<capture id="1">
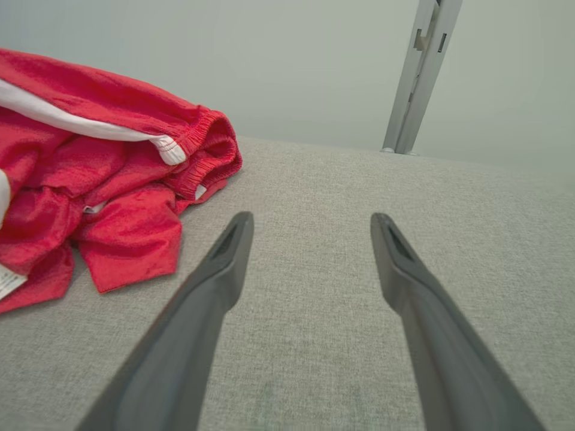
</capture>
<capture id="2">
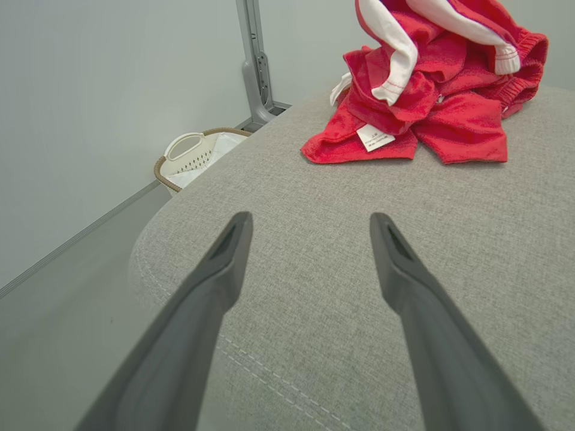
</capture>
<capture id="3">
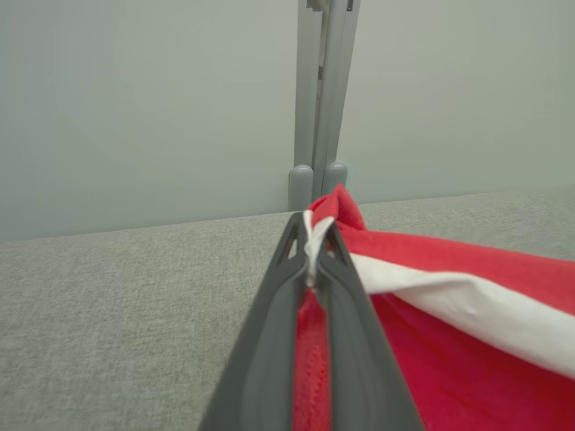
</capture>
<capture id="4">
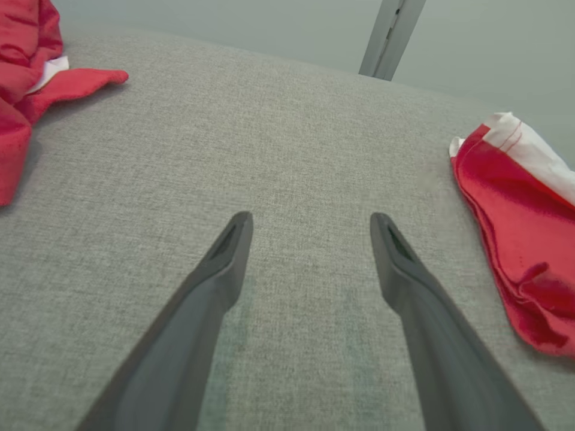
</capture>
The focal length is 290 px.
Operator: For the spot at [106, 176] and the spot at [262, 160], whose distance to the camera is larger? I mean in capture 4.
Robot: the spot at [262, 160]
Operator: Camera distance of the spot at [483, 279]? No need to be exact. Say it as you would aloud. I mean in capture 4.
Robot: fifteen centimetres
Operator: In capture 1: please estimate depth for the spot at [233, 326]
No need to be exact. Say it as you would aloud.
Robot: nineteen centimetres
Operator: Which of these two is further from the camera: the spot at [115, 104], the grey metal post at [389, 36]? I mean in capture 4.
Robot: the grey metal post at [389, 36]
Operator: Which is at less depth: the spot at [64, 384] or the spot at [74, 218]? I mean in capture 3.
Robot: the spot at [64, 384]
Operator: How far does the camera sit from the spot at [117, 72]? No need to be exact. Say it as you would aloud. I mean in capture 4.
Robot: twenty centimetres
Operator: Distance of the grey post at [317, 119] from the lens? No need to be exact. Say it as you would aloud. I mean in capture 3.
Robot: forty-four centimetres
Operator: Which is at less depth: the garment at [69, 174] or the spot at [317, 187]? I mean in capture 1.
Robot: the garment at [69, 174]
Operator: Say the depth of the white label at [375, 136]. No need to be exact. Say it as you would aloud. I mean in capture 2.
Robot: twenty-five centimetres
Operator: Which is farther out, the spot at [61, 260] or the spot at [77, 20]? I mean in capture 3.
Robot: the spot at [77, 20]
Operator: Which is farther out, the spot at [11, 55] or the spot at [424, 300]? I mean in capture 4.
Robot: the spot at [11, 55]
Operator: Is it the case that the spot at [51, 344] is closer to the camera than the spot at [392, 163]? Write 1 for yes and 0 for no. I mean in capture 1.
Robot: 1
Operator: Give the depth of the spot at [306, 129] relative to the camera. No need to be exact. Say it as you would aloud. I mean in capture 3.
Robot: forty-four centimetres
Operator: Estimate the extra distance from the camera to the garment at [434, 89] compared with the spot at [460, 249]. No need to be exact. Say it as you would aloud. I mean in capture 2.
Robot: five centimetres
